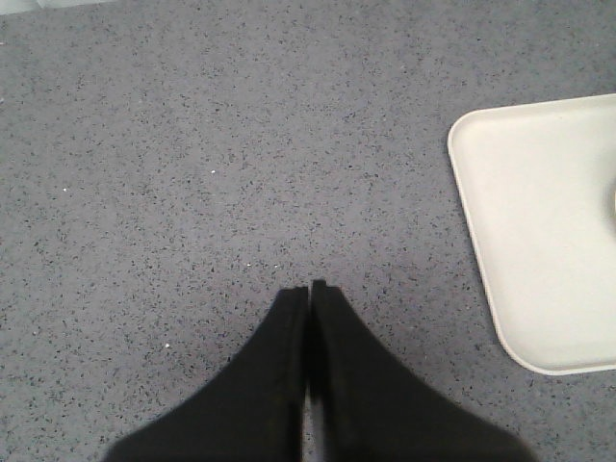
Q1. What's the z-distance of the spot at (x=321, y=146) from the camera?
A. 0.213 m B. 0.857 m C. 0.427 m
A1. C.

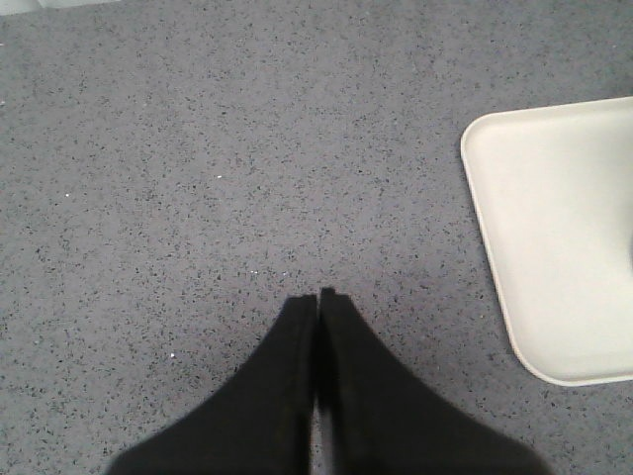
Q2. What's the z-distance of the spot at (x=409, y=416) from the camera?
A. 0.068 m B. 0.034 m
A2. A.

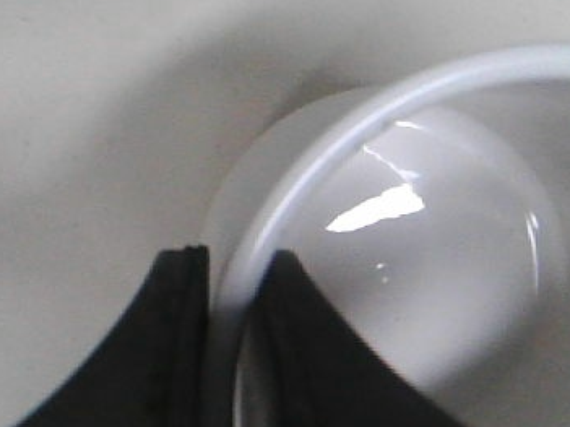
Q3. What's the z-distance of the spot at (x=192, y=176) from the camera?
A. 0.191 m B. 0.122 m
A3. A.

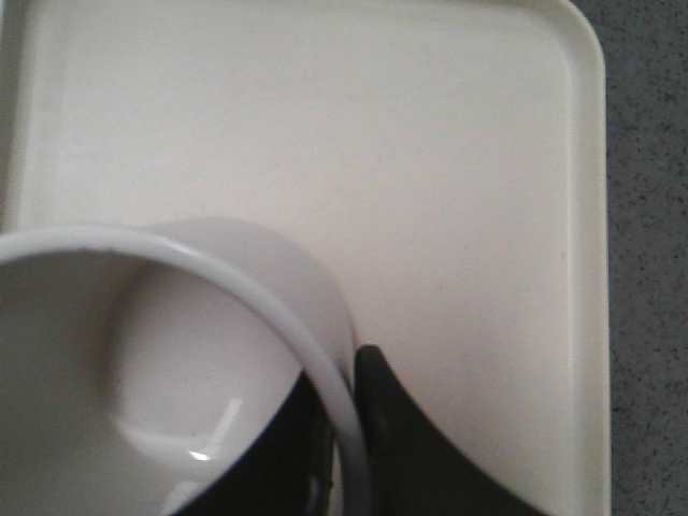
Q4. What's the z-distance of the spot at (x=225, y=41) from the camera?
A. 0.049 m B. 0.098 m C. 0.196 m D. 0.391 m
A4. C.

